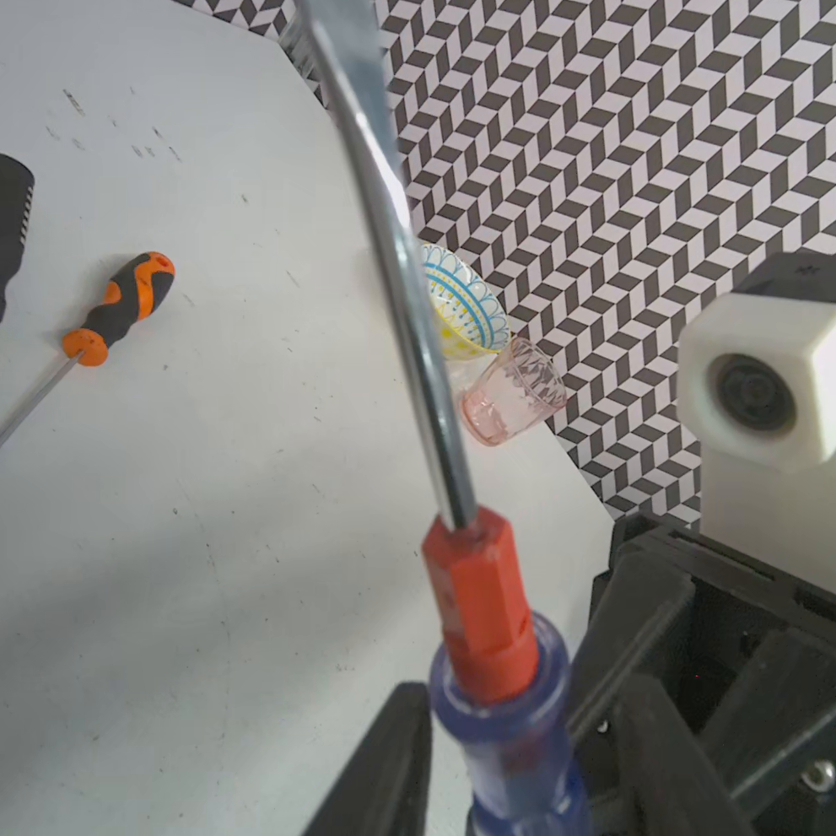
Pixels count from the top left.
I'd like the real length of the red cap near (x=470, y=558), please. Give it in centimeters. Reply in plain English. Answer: Roughly 2.4 centimeters.
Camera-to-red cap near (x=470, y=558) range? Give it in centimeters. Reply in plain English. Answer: It's about 7.2 centimeters away.
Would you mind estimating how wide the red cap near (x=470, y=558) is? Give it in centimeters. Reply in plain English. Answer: 1.1 centimeters or so.
